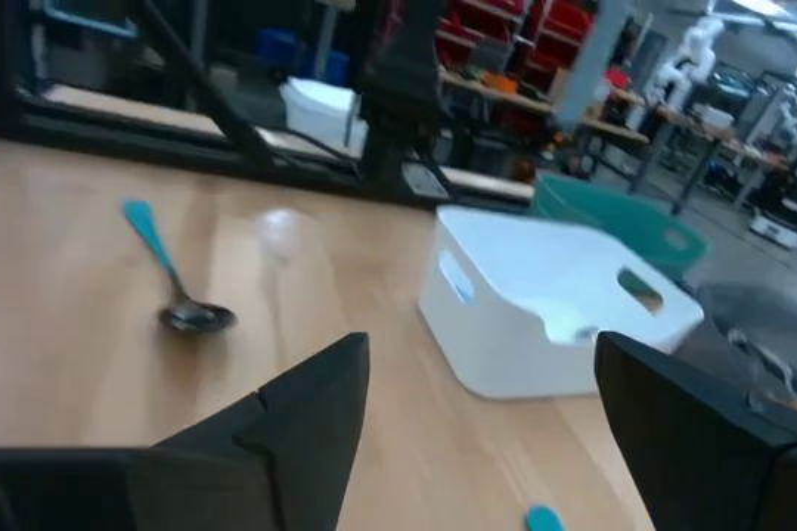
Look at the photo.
1. Give me the side offset to the shiny spoon at [191, 316], measured from the fingertips. Roughly is fine.
Left: 16 centimeters.
2. Check: the blue handle at [139, 213] lies to the left of the end effector? Yes or no?
Yes.
3. Ignoring left-right and up-down, how far ahead of the fingers along the gripper's pointing direction is the blue handle at [139, 213]? Roughly is fine.
28 centimeters.
4. How far does the arm still need to advance before the fingertips are even with the shiny spoon at [191, 316]? Roughly is fine.
16 centimeters.
